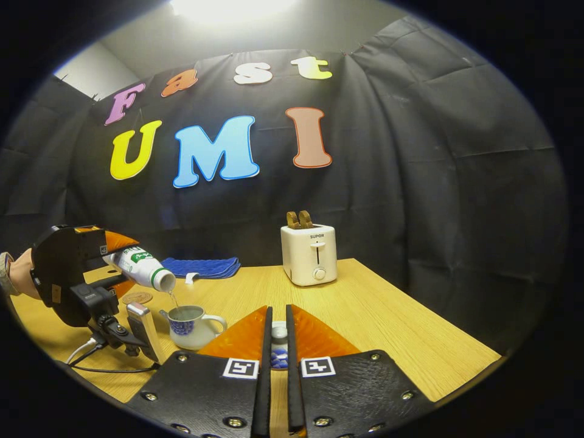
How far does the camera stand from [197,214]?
2.324ft

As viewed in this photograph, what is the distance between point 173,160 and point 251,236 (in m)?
0.515

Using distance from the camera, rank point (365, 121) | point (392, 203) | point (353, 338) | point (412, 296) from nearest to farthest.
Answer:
1. point (353, 338)
2. point (412, 296)
3. point (392, 203)
4. point (365, 121)

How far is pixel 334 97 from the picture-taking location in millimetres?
752

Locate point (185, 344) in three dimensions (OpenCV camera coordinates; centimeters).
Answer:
(-14.5, 20.2, 19.0)

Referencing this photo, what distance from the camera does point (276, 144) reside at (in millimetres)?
723

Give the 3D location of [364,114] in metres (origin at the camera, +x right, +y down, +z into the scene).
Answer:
(0.340, -0.535, 0.718)

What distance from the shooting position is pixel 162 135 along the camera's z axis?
27.19 inches

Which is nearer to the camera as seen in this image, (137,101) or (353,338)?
(353,338)

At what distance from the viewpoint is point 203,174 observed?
701 mm

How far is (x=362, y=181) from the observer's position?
724 millimetres

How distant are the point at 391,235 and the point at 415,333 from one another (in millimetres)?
496

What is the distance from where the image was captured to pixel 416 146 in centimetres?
57.4

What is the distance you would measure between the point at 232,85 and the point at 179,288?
1.032m

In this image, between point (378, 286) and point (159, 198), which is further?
point (159, 198)

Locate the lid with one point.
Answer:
[278,353]

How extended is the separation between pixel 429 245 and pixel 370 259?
0.248 metres

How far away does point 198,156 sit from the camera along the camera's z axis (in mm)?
699
